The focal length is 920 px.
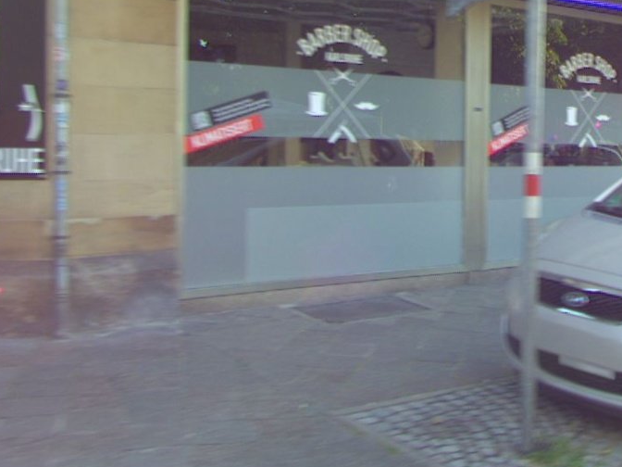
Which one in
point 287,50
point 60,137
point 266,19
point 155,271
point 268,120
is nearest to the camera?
point 60,137

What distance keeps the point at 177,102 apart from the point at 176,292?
1.36 meters

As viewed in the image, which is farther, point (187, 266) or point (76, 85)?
point (187, 266)

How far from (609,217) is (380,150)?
8584mm

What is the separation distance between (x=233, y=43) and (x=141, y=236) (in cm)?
737

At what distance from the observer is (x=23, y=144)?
21.9 feet

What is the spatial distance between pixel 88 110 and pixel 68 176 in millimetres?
462

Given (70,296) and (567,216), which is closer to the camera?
(567,216)

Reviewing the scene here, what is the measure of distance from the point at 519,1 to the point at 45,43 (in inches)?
178

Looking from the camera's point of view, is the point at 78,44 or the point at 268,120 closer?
the point at 78,44

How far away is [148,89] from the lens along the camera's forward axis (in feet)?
22.9

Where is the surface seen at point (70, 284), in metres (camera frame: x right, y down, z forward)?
(-1.62, 0.32, 6.74)

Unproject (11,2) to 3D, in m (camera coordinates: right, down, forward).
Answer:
(-2.01, -1.53, 6.56)

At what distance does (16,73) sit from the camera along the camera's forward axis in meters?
6.63

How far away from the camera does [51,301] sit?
6.70m

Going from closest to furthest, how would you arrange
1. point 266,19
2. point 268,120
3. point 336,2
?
1. point 268,120
2. point 336,2
3. point 266,19

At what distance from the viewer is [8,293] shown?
22.0 ft

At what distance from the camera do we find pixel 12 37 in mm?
6538

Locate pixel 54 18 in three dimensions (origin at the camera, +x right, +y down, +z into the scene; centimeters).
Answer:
(-173, -143, 656)

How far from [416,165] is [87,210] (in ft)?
9.55

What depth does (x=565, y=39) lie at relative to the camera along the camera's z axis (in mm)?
12188

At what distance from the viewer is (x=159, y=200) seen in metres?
7.10

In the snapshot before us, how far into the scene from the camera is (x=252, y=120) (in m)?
7.48
